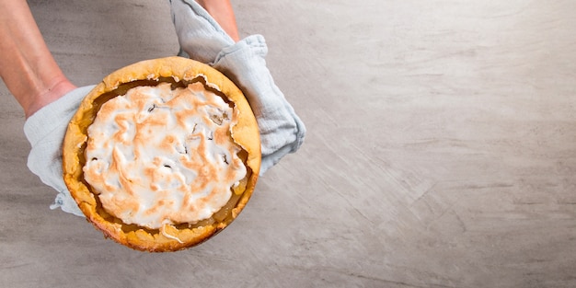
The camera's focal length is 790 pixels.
width of the round pie located at (162, 155)?
Answer:
246 millimetres.
I'm curious how wide the golden pie crust located at (153, 77) is.
Answer:
249 millimetres.
